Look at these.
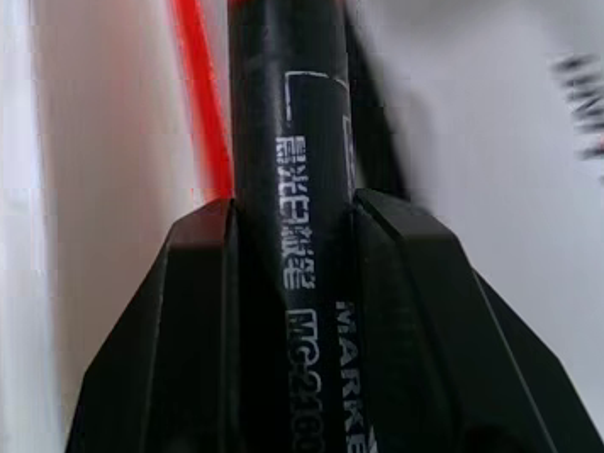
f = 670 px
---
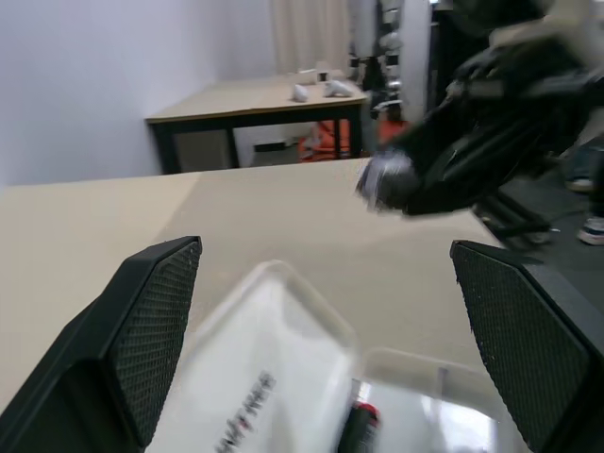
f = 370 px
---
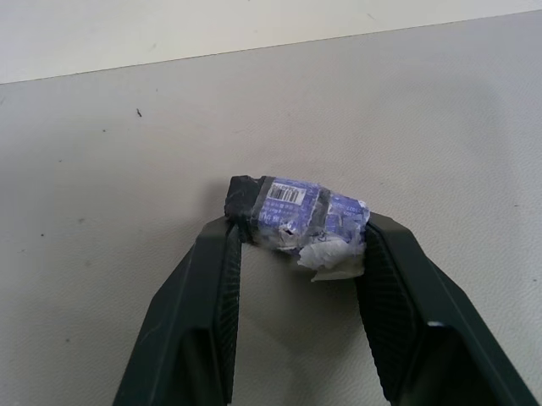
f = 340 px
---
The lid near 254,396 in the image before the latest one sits 19 centimeters from the camera.
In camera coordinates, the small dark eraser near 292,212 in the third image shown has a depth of 9 centimeters.
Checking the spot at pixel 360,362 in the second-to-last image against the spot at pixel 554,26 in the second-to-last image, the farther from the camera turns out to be the spot at pixel 360,362 in the second-to-last image.
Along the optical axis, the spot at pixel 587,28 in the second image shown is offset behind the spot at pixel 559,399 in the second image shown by 10 centimeters.
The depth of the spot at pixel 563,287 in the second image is 7 centimeters.
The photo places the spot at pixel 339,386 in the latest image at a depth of 8 centimeters.
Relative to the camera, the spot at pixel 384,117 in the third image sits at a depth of 12 centimeters.
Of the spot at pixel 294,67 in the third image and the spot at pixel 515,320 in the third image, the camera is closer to the spot at pixel 515,320 in the third image.
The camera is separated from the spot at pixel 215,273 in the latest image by 7 centimeters.
